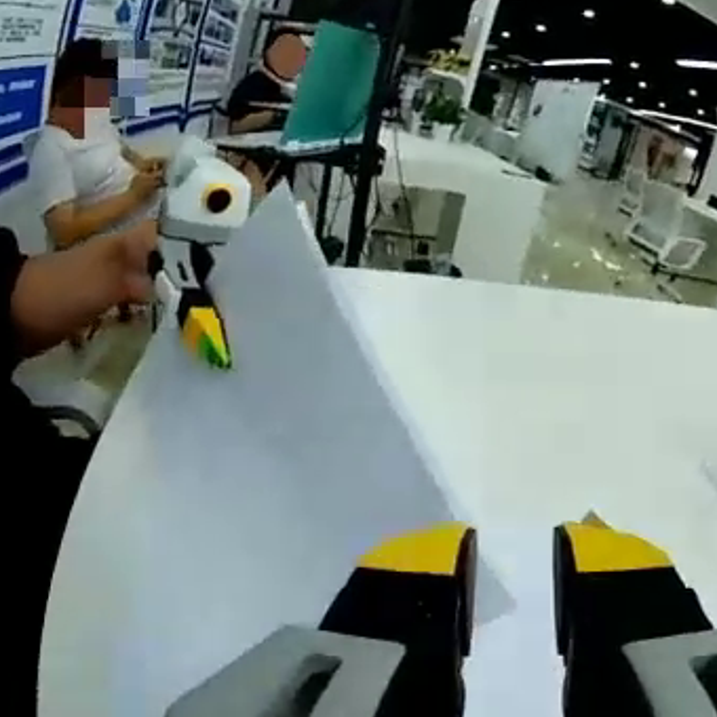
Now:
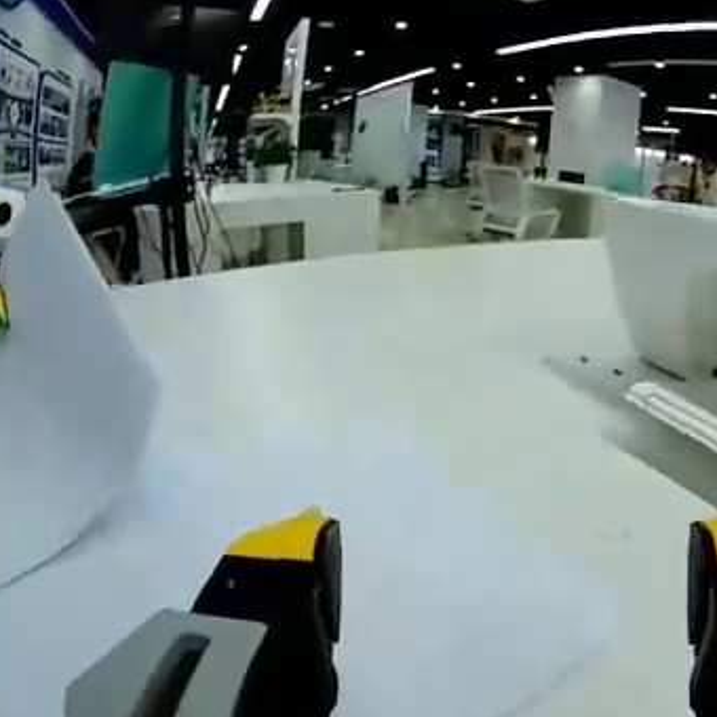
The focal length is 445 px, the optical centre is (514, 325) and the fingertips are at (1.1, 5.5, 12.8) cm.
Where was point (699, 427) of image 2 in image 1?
out of view
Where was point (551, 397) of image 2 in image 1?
[704, 510]
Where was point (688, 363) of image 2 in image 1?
out of view
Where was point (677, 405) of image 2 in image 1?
out of view
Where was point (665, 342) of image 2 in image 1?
out of view
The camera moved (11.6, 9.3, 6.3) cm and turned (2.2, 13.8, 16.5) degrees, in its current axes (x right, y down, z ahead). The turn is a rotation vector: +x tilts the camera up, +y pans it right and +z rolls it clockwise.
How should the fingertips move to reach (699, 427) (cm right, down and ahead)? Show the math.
Same point in image 1: out of view, so can't triangulate
Depth by eye ≈ 24.3 cm
Right of the camera ≈ 10.9 cm
Down from the camera ≈ 6.0 cm
Offset = (right, down, depth) - fingertips = (10.9, 6.0, 24.3) - (1.1, 5.5, 12.8) = (9.8, 0.5, 11.5) cm
Between the fingers? no
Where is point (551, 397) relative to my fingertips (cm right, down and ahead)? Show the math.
Same point in image 1: (704, 510)
Lens distortion: too large to triangulate
Depth by eye ≈ 32.7 cm
Right of the camera = (x - centre x) × depth / focal length = (551 - 514) × 32.7 / 445 = 2.7 cm
Down from the camera = (y - centre y) × depth / focal length = (397 - 325) × 32.7 / 445 = 5.3 cm
Offset = (right, down, depth) - fingertips = (2.7, 5.3, 32.7) - (1.1, 5.5, 12.8) = (1.6, -0.2, 19.9) cm
Between the fingers? no
